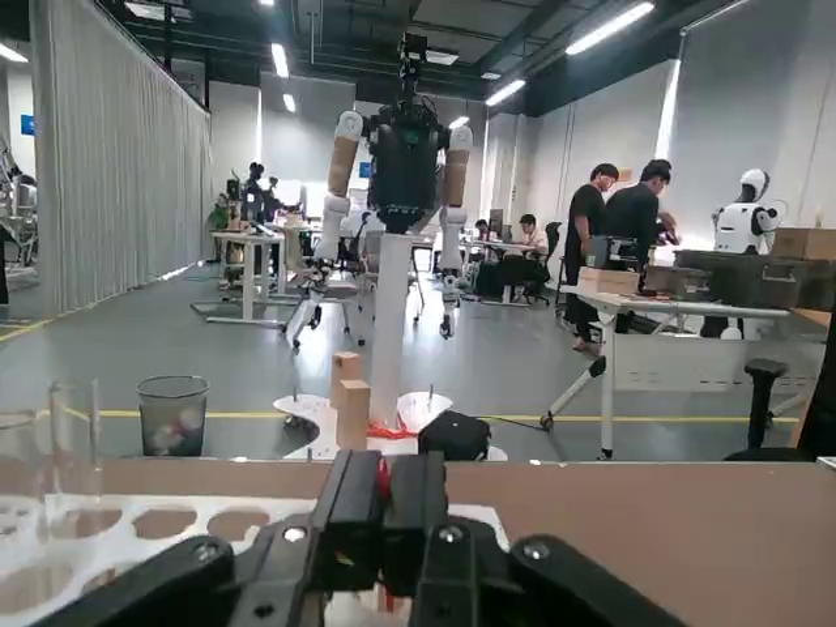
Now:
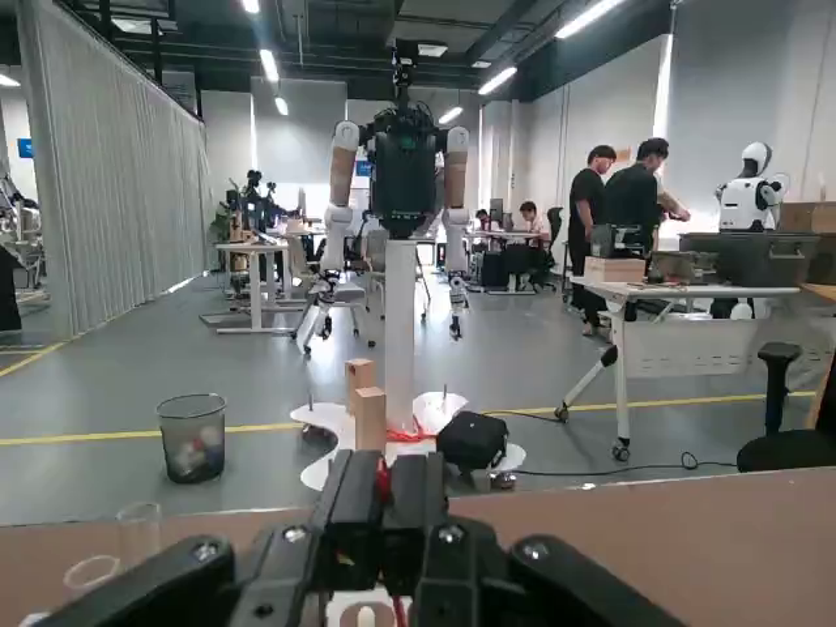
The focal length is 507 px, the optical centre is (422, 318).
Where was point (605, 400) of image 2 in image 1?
[591, 412]
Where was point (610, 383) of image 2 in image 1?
[597, 394]
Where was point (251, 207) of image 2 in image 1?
[251, 198]
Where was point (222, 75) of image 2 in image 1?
[232, 67]
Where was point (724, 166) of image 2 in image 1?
[723, 192]
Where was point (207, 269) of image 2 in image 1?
[202, 259]
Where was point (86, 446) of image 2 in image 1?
[64, 421]
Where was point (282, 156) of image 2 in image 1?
[286, 151]
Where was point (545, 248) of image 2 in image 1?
[541, 262]
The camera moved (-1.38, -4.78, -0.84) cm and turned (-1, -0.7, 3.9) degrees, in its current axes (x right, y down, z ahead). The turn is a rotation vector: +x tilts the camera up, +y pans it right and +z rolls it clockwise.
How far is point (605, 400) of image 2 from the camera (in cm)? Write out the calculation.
Match in image 1: (591, 412)
Lens distortion: small
With the camera's turn undone = (591, 412) rotated by (1, 0.7, -3.9) degrees = (603, 391)
Parallax in y = 391 - 400 = -9 px, too small to triangulate
Depth by eye ≈ 289.5 cm
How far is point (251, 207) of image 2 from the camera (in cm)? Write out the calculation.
Match in image 1: (251, 198)
Lens distortion: small
With the camera's turn undone = (251, 198) rotated by (1, 0.7, -3.9) degrees = (249, 201)
Parallax in y = 201 - 207 = -6 px, too small to triangulate
Depth by eye ≈ 484.3 cm
